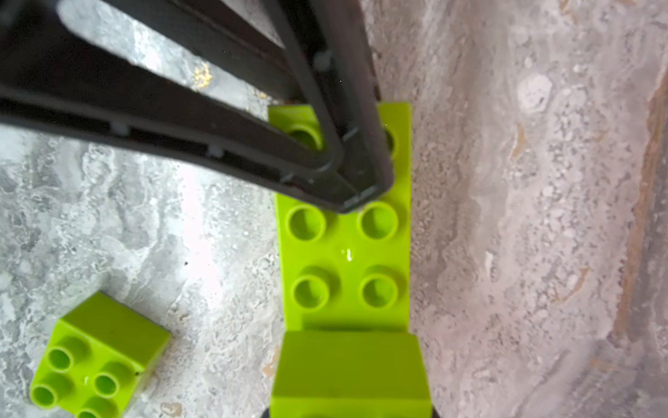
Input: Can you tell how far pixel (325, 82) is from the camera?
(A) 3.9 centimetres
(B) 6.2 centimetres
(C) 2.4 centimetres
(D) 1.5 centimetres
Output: B
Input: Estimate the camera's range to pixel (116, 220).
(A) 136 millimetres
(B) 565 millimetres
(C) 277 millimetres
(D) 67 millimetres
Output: A
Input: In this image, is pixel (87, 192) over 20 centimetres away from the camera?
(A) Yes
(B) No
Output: B
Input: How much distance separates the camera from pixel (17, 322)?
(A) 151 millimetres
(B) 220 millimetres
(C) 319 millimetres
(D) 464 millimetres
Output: A
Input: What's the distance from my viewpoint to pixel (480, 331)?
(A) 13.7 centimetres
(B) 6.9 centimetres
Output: A
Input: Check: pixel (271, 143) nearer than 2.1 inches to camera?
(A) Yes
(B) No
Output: B
